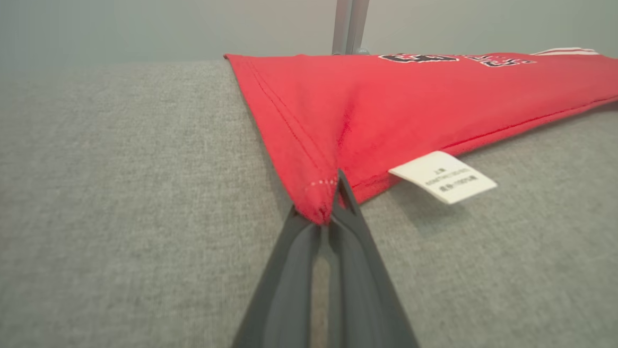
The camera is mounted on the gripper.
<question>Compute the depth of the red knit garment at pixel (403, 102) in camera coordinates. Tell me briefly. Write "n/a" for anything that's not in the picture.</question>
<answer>The camera is separated from the red knit garment at pixel (403, 102) by 6.0 in.</answer>
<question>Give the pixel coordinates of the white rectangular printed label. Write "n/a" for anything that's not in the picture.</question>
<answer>(444, 176)</answer>
